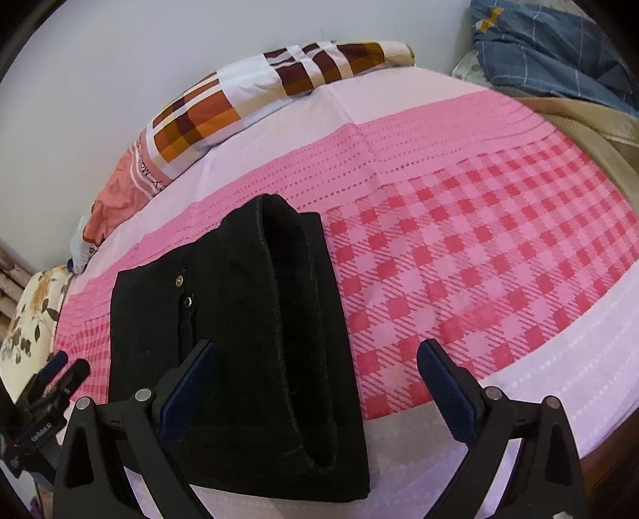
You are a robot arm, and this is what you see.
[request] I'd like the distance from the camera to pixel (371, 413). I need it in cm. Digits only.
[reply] 10.8
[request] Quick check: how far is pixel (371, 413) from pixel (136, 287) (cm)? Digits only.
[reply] 23.5
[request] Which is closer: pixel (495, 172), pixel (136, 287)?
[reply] pixel (495, 172)
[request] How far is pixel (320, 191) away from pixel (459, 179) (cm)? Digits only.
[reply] 11.7
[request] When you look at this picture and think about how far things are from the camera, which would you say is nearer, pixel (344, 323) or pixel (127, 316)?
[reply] pixel (344, 323)
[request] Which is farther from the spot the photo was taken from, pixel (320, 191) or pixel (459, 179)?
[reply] pixel (320, 191)
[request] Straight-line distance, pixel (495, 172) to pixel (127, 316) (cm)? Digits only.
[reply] 36.4
